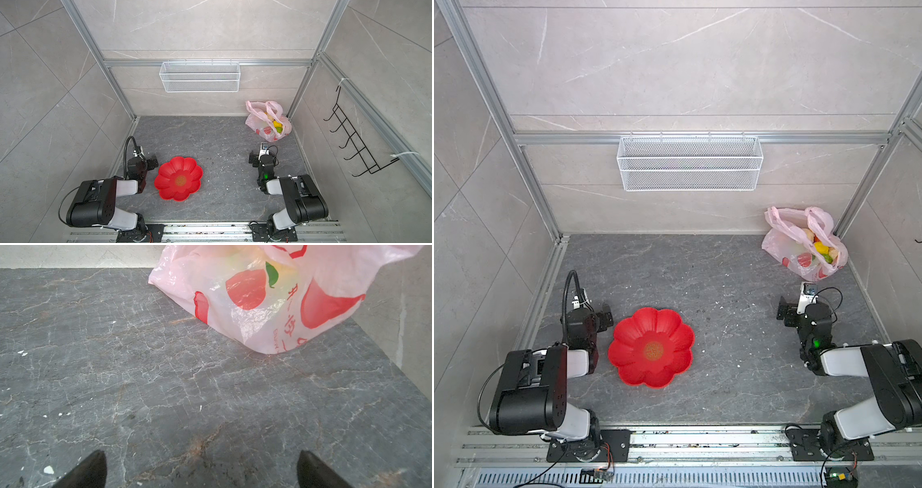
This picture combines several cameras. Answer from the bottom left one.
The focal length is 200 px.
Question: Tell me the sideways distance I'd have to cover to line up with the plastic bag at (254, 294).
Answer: right 61mm

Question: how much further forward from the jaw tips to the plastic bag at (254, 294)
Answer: ~169mm

